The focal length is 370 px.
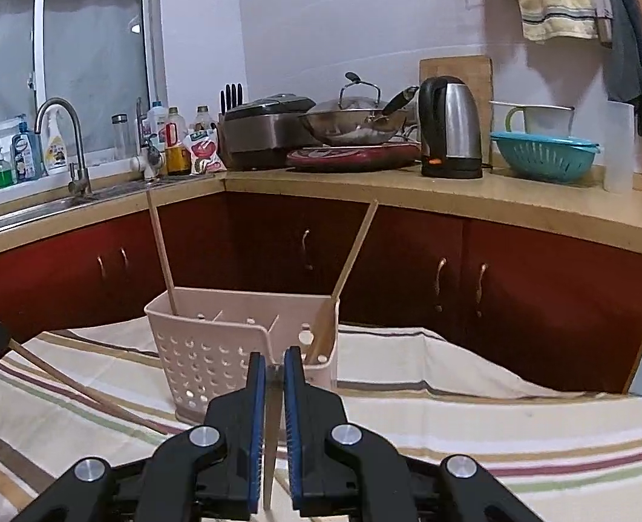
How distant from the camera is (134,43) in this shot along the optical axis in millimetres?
1382

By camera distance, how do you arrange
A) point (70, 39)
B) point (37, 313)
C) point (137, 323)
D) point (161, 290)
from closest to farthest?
point (137, 323), point (37, 313), point (161, 290), point (70, 39)

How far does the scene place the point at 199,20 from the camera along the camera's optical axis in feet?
4.658

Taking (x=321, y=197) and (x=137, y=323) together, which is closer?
(x=137, y=323)

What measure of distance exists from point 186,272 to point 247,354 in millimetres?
773

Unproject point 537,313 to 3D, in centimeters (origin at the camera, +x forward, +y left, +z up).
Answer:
(55.9, -37.7, -8.7)

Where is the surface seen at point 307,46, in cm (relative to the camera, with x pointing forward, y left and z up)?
(138.1, 3.1, 90.2)

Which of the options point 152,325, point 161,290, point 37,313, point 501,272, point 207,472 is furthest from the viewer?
point 161,290

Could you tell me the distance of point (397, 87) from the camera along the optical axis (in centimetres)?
119.3

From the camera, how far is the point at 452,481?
0.065m

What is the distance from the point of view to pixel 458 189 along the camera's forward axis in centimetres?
63.5

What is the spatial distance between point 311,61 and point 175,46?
2.023 feet

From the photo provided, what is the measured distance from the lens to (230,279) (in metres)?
1.143

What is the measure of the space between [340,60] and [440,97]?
0.757 metres

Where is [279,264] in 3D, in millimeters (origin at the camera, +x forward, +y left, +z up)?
(999, 112, -11)

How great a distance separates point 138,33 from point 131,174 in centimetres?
76.1

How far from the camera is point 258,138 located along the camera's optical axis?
1.110 m

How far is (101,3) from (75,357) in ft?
5.542

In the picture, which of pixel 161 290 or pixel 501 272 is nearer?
pixel 501 272

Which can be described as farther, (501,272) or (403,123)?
(403,123)

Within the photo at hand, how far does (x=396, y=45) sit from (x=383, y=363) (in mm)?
1115

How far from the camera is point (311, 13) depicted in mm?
1311

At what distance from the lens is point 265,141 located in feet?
3.642
